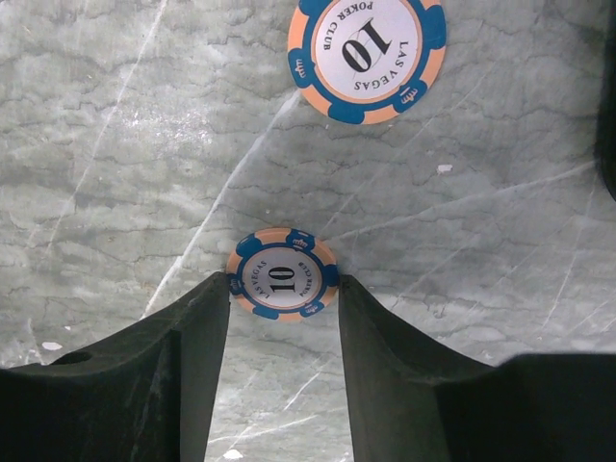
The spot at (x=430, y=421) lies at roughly 2.0 inches from the camera.
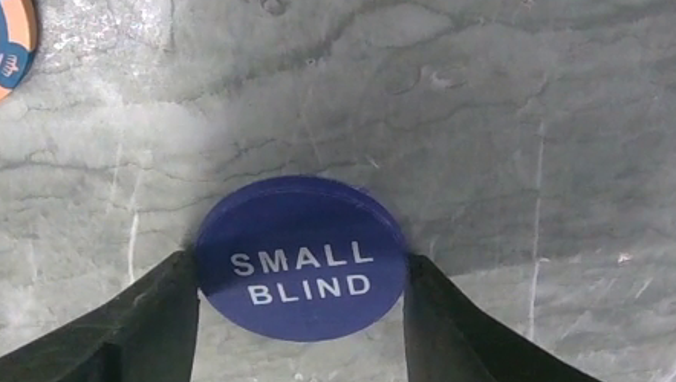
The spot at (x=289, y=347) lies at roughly 6.6 inches from the camera.
